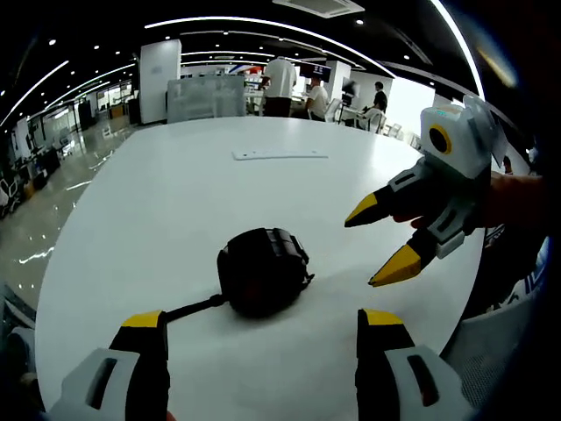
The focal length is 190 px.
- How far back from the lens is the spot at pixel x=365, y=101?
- 4.04 meters
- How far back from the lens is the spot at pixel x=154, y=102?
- 3.36 meters
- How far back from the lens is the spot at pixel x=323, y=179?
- 0.39 meters
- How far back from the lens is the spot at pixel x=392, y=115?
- 3.65 meters
